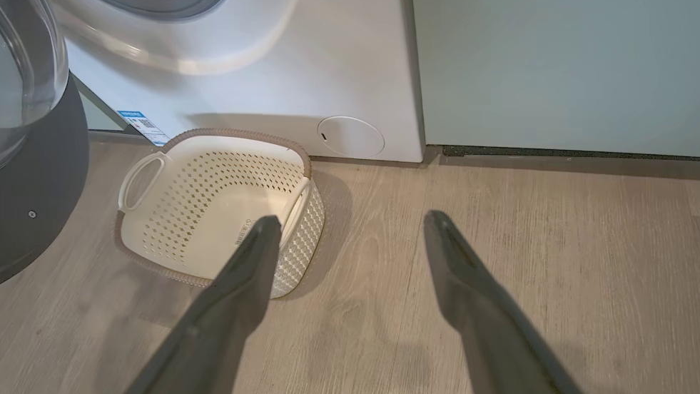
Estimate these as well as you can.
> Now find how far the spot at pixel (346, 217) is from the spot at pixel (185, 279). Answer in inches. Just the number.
10.0
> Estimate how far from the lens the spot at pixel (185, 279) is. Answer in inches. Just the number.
17.3
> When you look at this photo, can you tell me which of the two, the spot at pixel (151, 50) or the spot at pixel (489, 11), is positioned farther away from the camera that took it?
spot at pixel (151, 50)
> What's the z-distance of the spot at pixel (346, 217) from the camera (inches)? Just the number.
23.0
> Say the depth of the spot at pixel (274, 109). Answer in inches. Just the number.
20.8
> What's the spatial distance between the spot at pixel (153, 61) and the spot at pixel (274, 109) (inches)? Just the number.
7.5
